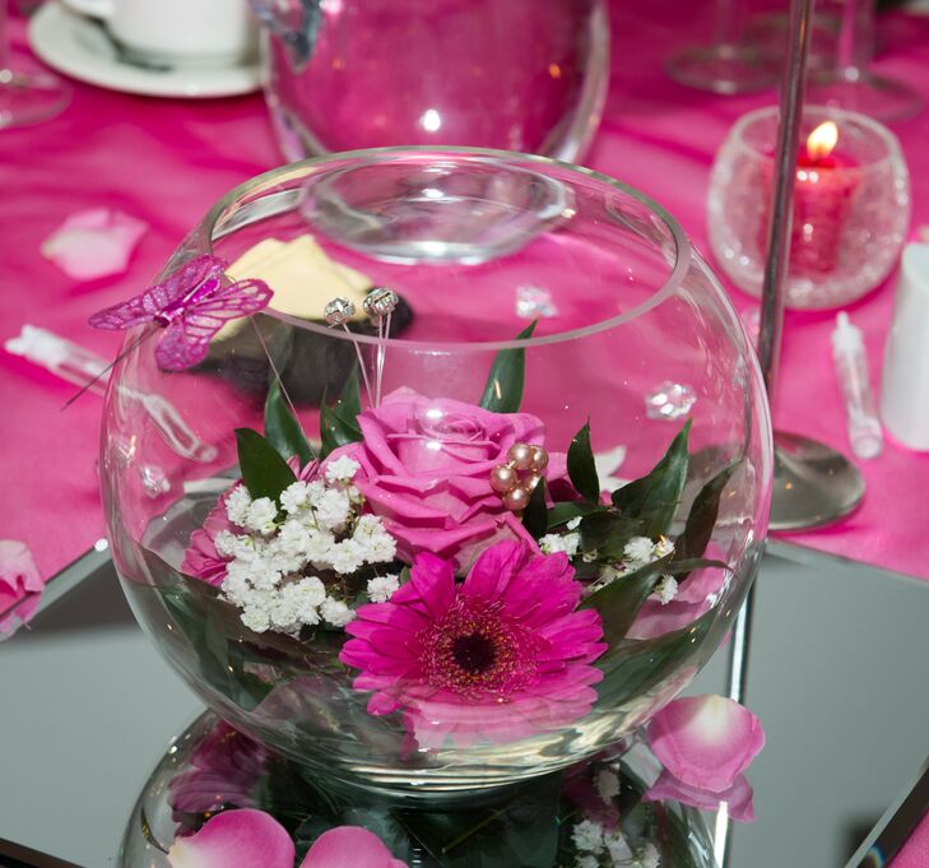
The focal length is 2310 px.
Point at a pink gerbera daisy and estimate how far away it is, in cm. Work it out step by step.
Location: (479, 648)
Edges: (342, 660), (602, 632)
Apparent size = √((602 − 342)² + (660 − 632)²) = 262 px
True size ≈ 7.5 cm
Distance from the camera = focal length × true size ÷ apparent size = 2310 × 7.5 ÷ 262 = 66.1 cm
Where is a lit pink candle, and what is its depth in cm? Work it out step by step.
Location: (817, 204)
Edges: (806, 275), (831, 121)
Apparent size = √((831 − 806)² + (275 − 121)²) = 156 px
True size ≈ 7.4 cm
Distance from the camera = focal length × true size ÷ apparent size = 2310 × 7.4 ÷ 156 = 109.6 cm
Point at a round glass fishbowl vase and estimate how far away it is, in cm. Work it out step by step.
Location: (437, 464)
Edges: (106, 444), (769, 484)
Apparent size = √((769 − 106)² + (484 − 444)²) = 664 px
True size ≈ 20.0 cm
Distance from the camera = focal length × true size ÷ apparent size = 2310 × 20.0 ÷ 664 = 69.6 cm
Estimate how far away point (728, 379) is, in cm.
72.8
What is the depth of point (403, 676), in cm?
66.1
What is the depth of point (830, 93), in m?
1.430
